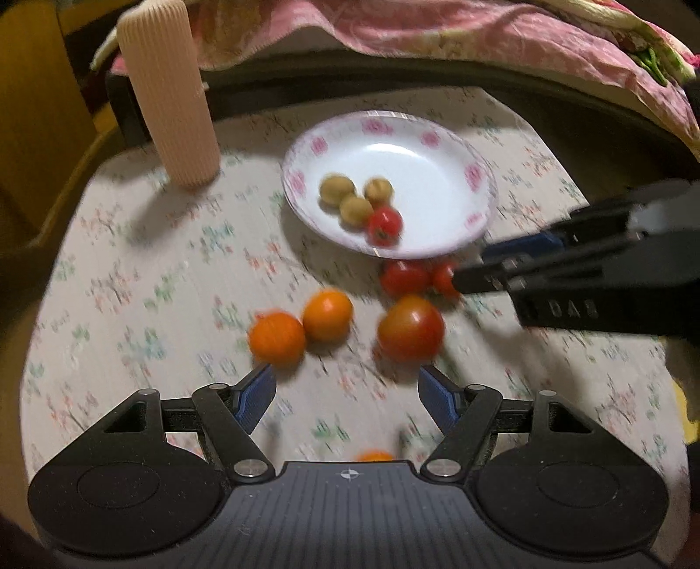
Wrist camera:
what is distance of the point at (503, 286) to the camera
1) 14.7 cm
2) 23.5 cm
1
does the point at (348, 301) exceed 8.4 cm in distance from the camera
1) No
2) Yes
2
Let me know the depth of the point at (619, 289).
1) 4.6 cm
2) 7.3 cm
2
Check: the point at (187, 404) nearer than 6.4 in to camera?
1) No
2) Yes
2
